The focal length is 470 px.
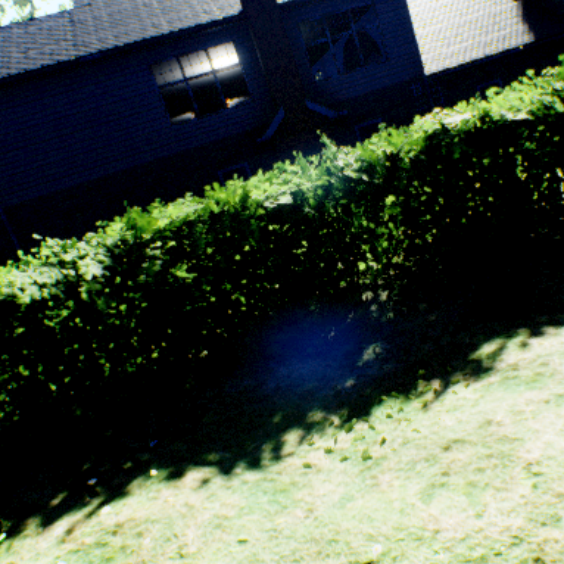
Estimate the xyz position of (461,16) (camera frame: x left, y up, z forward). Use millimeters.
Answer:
(-7283, 10755, 17904)

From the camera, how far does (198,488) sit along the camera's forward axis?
15.0 feet

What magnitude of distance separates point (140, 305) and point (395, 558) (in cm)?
456

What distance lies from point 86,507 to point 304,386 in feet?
8.46

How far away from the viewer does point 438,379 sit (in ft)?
16.8

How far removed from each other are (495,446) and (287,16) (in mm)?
15118

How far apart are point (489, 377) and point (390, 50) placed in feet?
46.9

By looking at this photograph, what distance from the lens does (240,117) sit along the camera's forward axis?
1537 cm

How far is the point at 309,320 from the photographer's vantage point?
6583 millimetres

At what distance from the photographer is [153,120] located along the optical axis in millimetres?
14959

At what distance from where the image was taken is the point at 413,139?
21.1 feet

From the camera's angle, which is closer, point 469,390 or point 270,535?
point 270,535

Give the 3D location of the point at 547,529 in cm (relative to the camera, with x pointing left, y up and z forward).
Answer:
(-167, -154, 295)

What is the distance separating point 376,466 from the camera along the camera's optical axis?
423 centimetres

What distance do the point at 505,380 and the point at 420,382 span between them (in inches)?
35.4

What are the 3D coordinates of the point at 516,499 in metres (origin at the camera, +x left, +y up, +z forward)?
(-1.62, -1.49, 3.25)

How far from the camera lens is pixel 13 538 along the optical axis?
477 centimetres

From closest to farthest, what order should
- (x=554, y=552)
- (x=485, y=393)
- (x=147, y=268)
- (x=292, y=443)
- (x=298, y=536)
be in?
(x=554, y=552)
(x=298, y=536)
(x=485, y=393)
(x=292, y=443)
(x=147, y=268)

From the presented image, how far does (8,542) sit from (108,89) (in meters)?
13.3

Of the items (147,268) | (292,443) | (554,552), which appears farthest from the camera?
(147,268)

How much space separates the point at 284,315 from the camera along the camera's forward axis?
21.7 feet

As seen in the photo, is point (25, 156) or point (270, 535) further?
point (25, 156)
